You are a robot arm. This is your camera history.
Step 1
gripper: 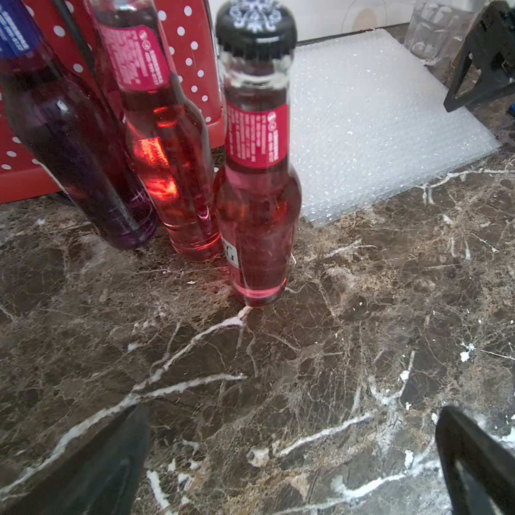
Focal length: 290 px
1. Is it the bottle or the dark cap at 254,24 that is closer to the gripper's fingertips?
the dark cap
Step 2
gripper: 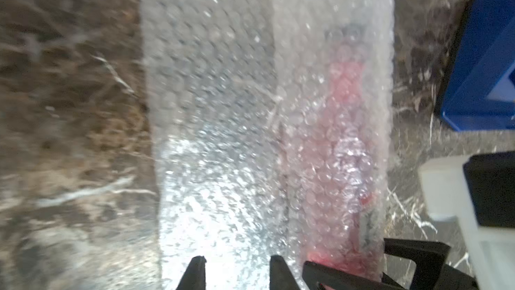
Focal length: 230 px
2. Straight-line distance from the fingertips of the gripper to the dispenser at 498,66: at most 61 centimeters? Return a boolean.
true
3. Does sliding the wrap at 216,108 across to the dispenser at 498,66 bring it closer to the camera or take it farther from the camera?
farther
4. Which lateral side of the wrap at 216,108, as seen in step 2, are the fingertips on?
right
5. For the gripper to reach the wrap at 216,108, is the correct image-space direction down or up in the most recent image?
up
